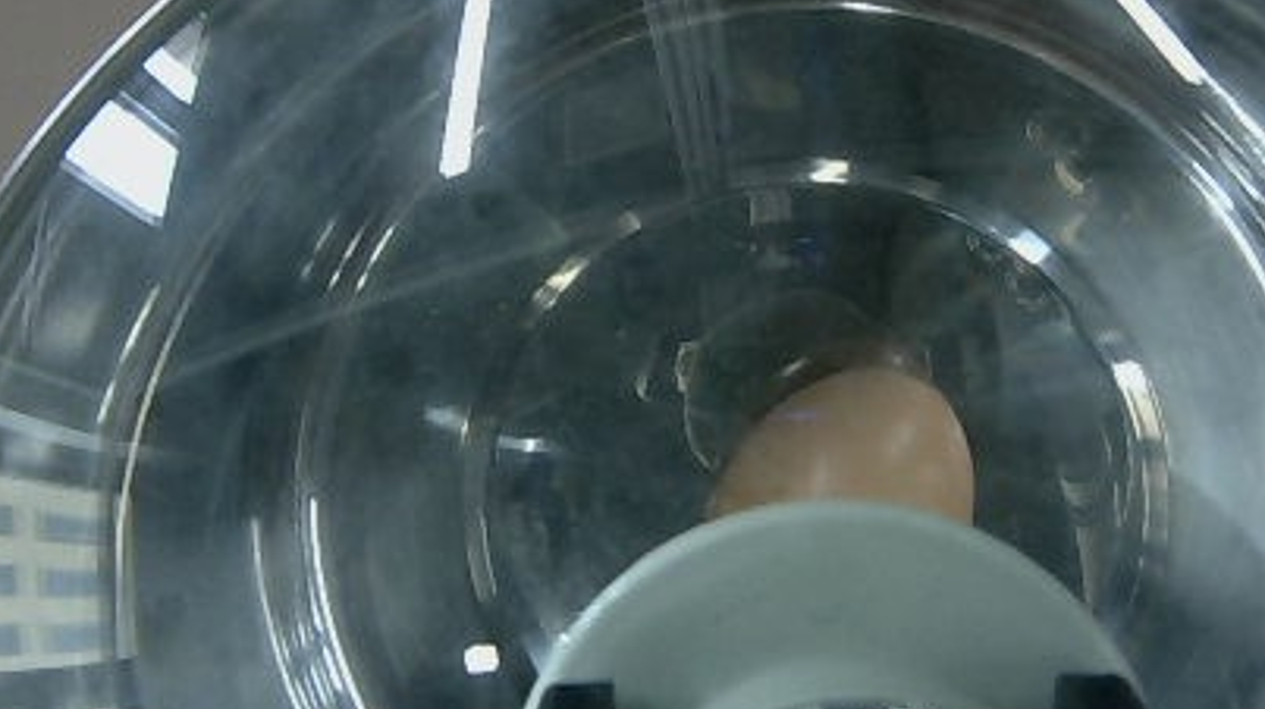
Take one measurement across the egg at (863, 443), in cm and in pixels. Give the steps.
Actual size ≈ 4.0 cm
Edges: (743, 440), (969, 446)
Apparent size = √((969 − 743)² + (446 − 440)²) = 226 px
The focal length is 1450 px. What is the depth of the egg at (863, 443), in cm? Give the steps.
Distance = focal length × actual size ÷ apparent size = 1450 × 4.0 ÷ 226 = 25.7 cm
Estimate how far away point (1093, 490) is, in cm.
26.7
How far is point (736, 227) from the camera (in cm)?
26.3
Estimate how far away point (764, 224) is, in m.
0.263
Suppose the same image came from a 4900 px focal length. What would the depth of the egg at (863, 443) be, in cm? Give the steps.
Distance = focal length × actual size ÷ apparent size = 4900 × 4.0 ÷ 226 = 86.7 cm
